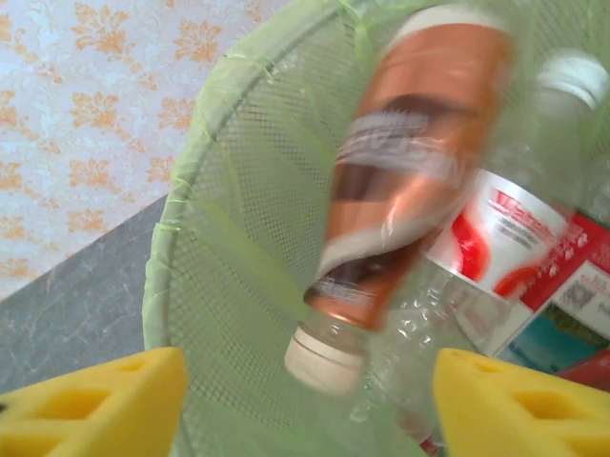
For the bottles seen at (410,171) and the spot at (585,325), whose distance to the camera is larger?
the spot at (585,325)
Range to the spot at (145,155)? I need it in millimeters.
about 496 mm
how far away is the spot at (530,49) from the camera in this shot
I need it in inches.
about 7.2 in
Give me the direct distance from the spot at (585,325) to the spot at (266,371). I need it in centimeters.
about 15.3 cm
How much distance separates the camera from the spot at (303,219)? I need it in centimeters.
about 21.6 cm
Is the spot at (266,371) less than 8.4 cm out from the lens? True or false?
false
